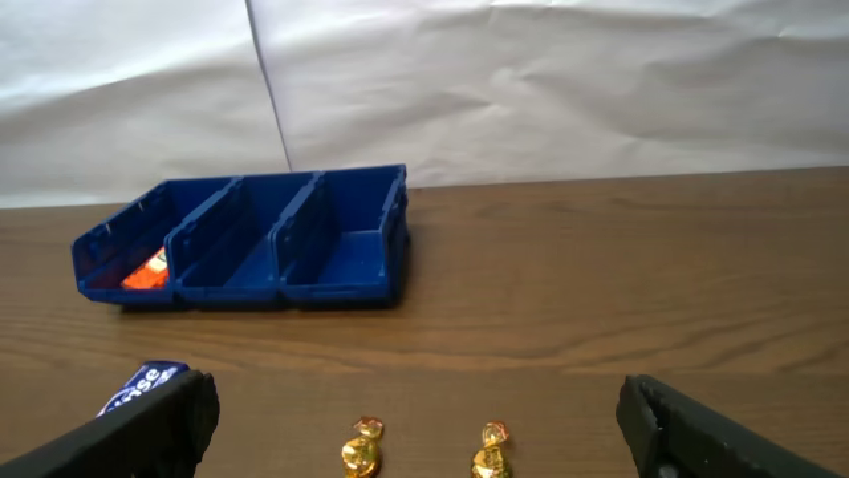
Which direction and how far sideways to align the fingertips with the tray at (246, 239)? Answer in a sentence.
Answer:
To line the gripper up with the tray at (246, 239), it needs to move 20.7 cm to the left.
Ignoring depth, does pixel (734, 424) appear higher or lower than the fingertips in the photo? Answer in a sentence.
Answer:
In the photo, pixel (734, 424) appears lower than the fingertips.
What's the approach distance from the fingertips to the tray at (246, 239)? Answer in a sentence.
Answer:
Depth-wise, along the approach, the tray at (246, 239) lies in front of the fingers by 36.0 cm.
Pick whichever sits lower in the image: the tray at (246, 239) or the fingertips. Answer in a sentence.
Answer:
The fingertips are lower in the image.
